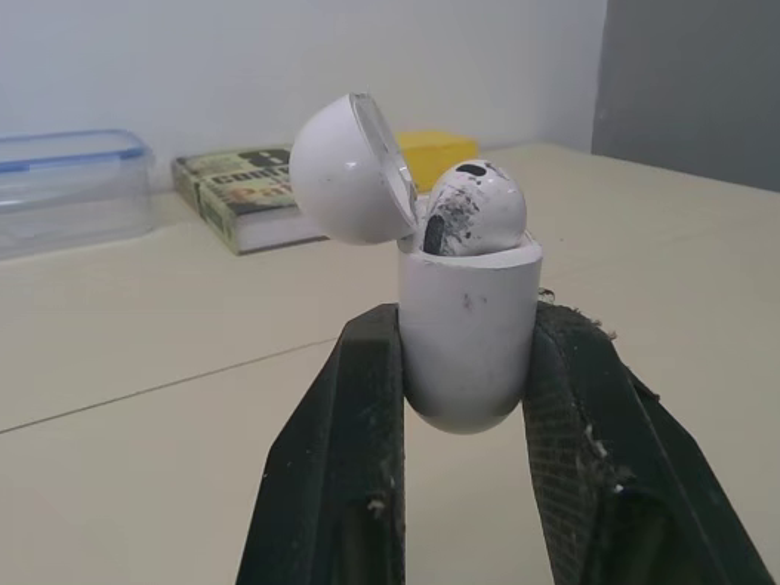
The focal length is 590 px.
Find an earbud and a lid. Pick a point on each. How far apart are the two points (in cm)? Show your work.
Earbud: at (477, 214), depth ≈ 7.6 cm
Lid: at (351, 184), depth ≈ 7.2 cm
Gap across the image ≈ 1.6 cm
Depth gap = 7.6 − 7.2 = 0.4 cm
Straight-line distance = √(gap across the image² + depth gap²) = √(1.6² + 0.4²) = 1.6 cm
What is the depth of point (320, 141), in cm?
7.4
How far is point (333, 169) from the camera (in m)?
0.072
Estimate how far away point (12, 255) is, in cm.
43.8
